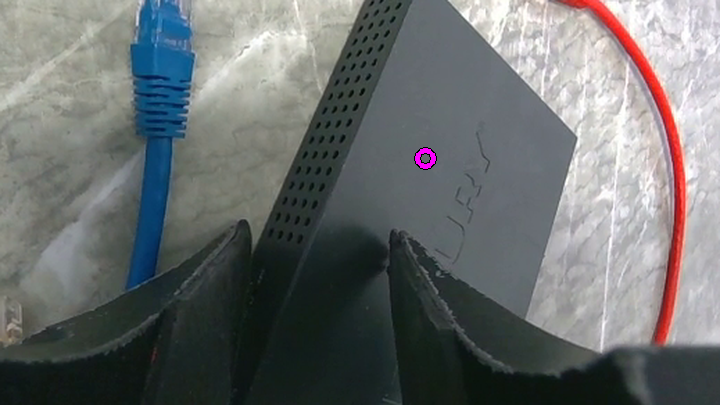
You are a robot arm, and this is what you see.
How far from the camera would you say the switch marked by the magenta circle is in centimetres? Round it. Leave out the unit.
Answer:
16
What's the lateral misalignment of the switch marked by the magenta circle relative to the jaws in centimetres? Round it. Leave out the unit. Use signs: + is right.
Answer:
+3
